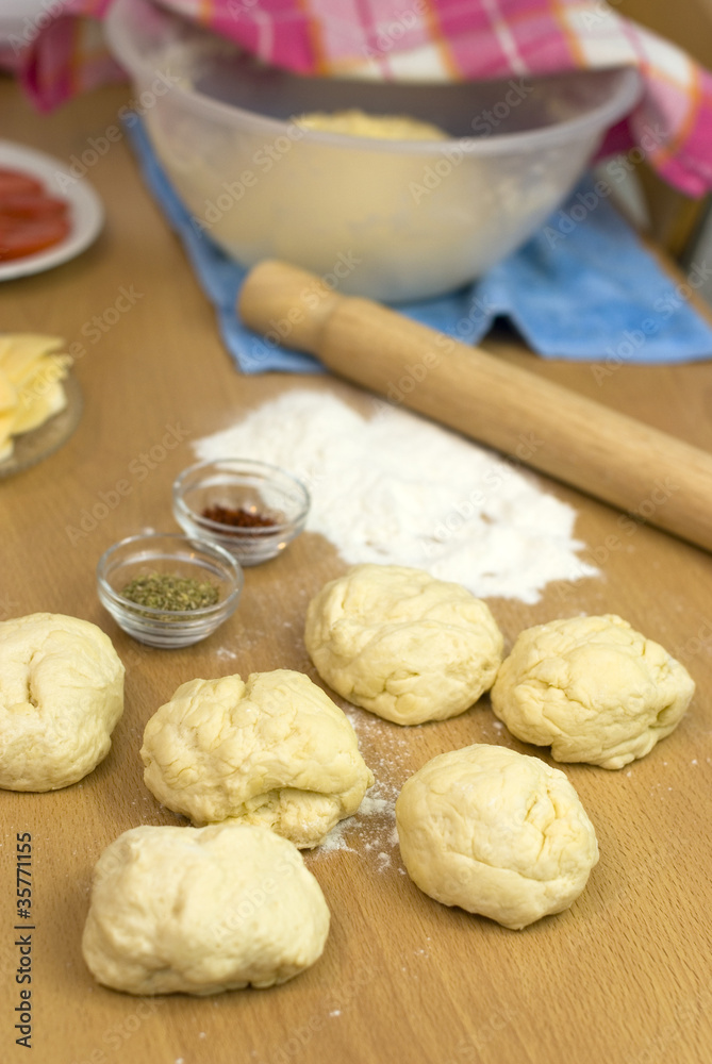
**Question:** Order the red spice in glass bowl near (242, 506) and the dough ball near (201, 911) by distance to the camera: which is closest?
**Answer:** the dough ball

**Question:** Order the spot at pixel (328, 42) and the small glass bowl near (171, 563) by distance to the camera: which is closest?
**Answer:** the small glass bowl near (171, 563)

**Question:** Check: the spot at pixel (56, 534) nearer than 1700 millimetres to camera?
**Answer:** yes

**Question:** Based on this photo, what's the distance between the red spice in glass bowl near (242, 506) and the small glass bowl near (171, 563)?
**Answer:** 63 millimetres

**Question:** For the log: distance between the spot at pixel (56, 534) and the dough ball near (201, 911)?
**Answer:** 246 millimetres

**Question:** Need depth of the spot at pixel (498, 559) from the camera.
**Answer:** 795 millimetres

